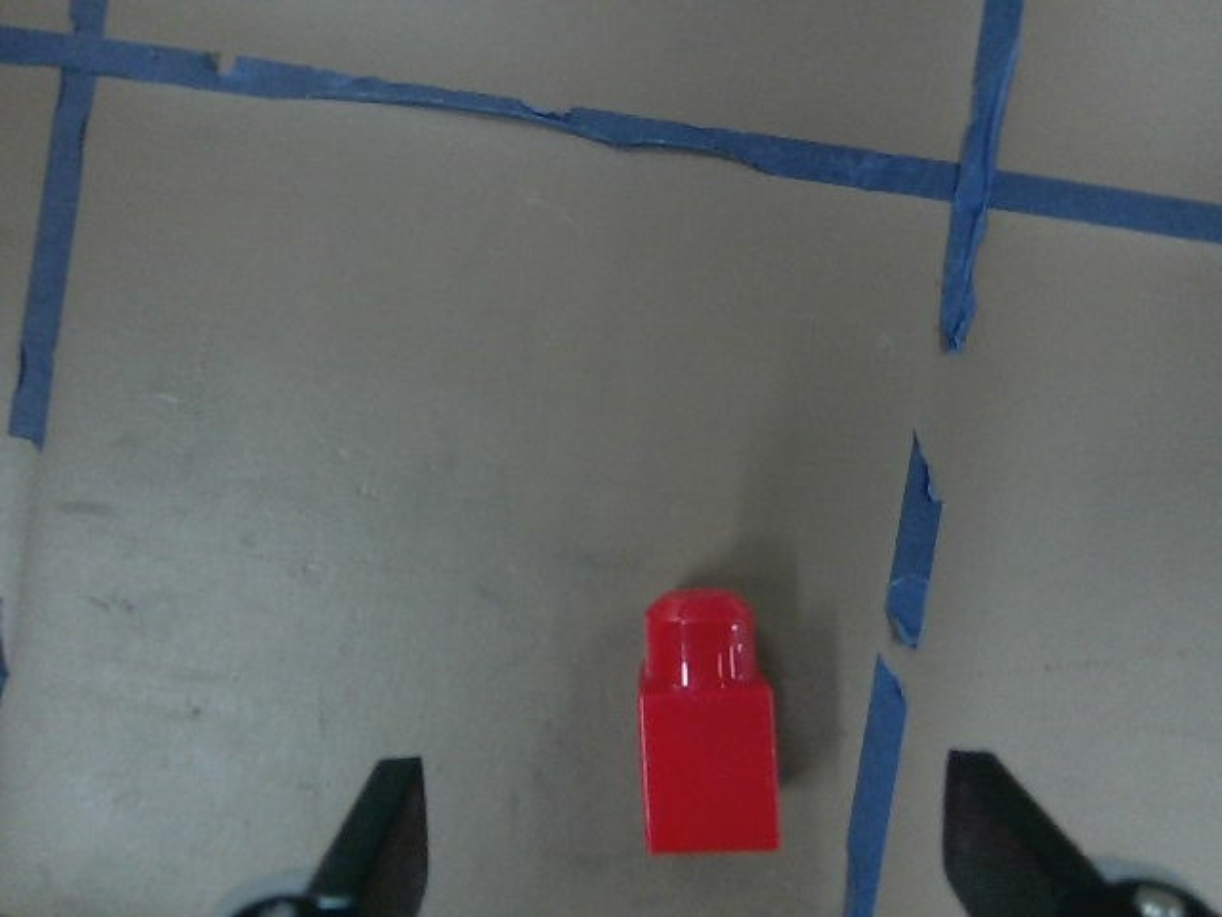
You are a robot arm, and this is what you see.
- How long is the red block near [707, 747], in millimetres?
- 61 millimetres
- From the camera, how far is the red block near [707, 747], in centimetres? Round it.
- 20 centimetres
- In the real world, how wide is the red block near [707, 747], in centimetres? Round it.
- 3 centimetres
